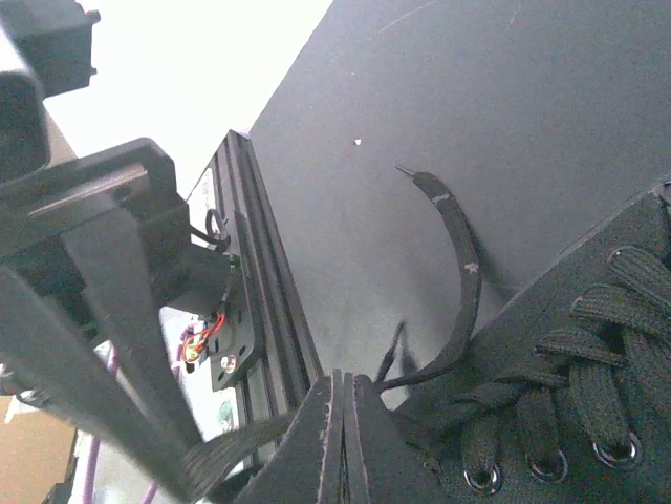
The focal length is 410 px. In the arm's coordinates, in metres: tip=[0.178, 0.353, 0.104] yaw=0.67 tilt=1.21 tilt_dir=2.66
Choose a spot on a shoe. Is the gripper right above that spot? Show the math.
Shoe: pixel (550, 412)
Going straight down, the gripper lands at: (433, 416)
Error right in the picture ≈ 0.029 m
Error up in the picture ≈ -0.002 m
Picture right, in the arm's axes = (cos(yaw), sin(yaw)) = (cos(0.67), sin(0.67)) = (0.784, 0.621)
Picture up, in the arm's axes = (-sin(yaw), cos(yaw)) = (-0.621, 0.784)
Move = error right · picture right + error up · picture up = 0.029 · (0.784, 0.621) + (-0.002) · (-0.621, 0.784) = (0.024, 0.016) m
Target = tip + move = (0.178, 0.353) + (0.024, 0.016) = (0.202, 0.369) m
Length of the move = √(0.024² + 0.016²) = 0.029 m
Lined up (within 0.02 m)? 0.029 ≥ 0.02, so no
